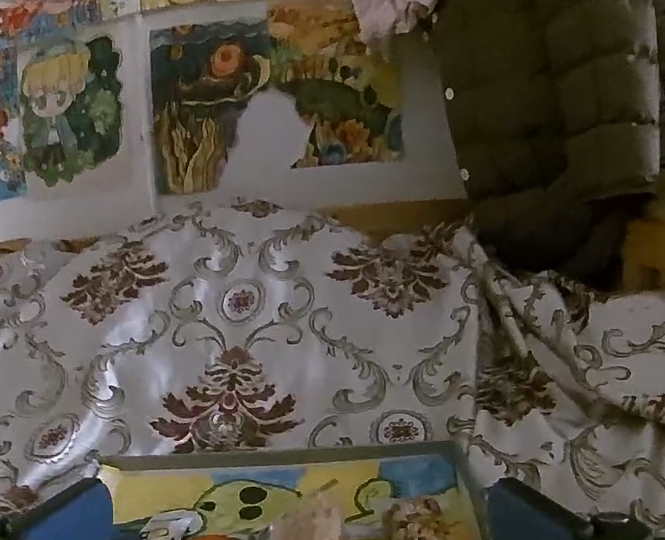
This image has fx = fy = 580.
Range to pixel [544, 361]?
Around 25.3in
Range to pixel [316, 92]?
Around 47.7in
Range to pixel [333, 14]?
Around 46.6in
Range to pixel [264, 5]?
Around 46.2in
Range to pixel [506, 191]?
Around 35.6in
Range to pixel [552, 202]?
Around 31.6in
